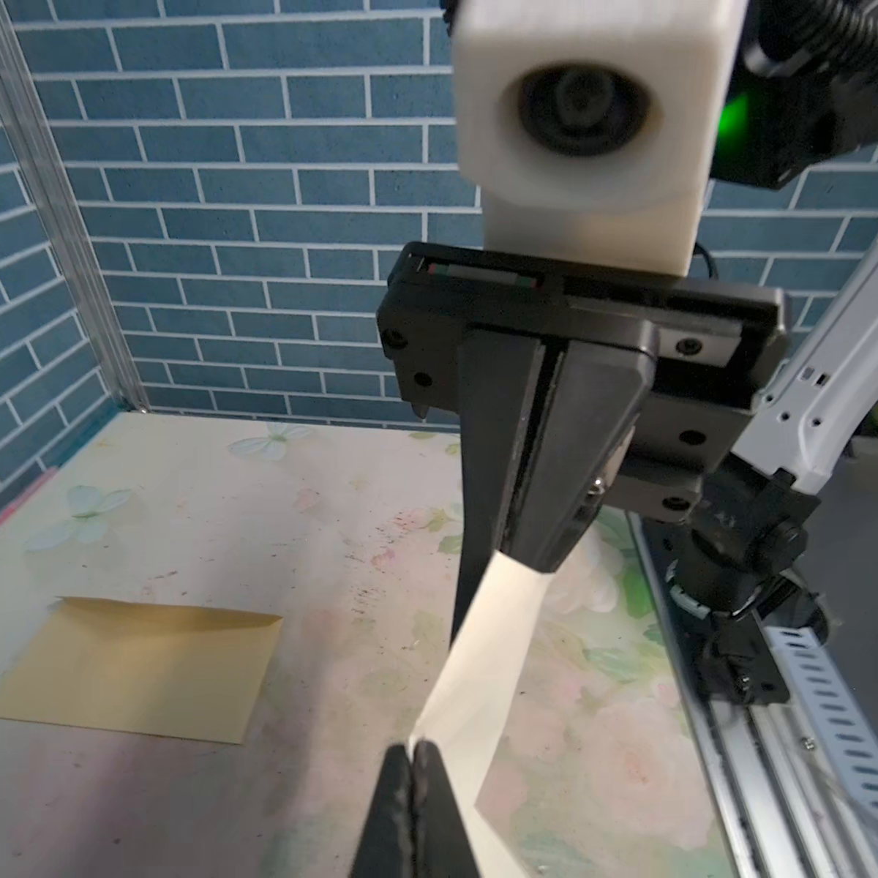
Question: If grasping right here misses the mustard-yellow envelope at (135, 668), should the retry be further to the right or left in the camera view?
Answer: left

Question: Which side border of the image, right or left, has more space between it and the mustard-yellow envelope at (135, 668)?
Answer: right

Question: If the only one of the letter at (484, 646) and the mustard-yellow envelope at (135, 668) left unmoved is the one nearest the lens, is the mustard-yellow envelope at (135, 668) left unmoved?
Answer: no

